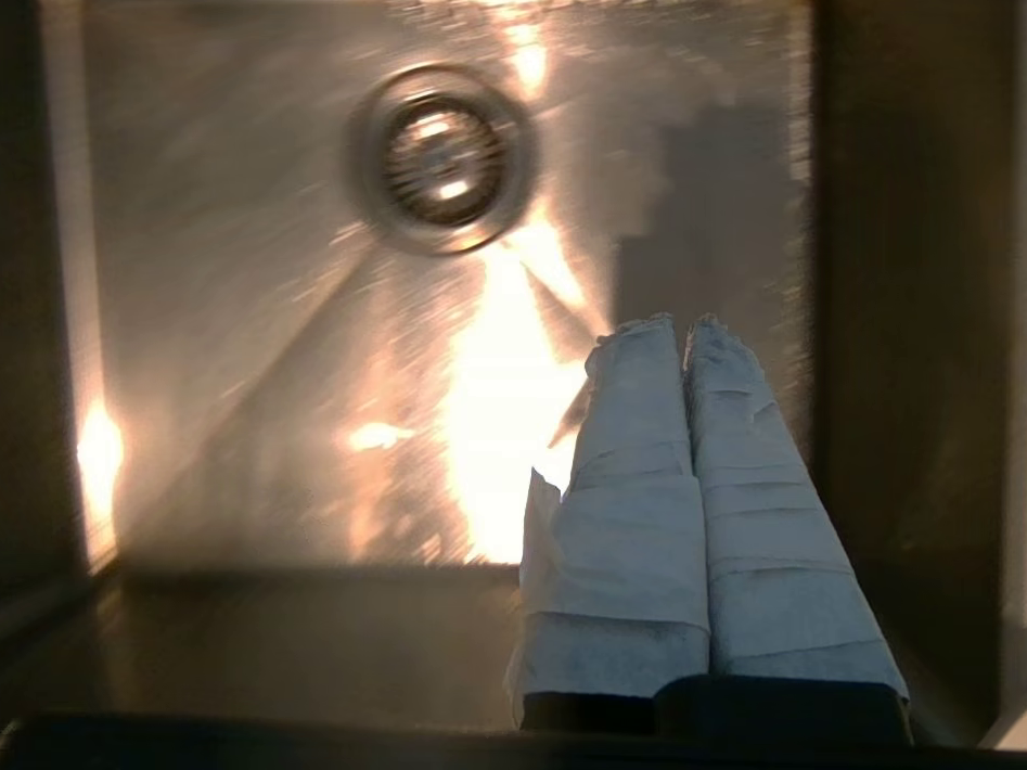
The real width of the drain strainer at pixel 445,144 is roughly 11 cm.
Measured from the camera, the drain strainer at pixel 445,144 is 46 cm away.
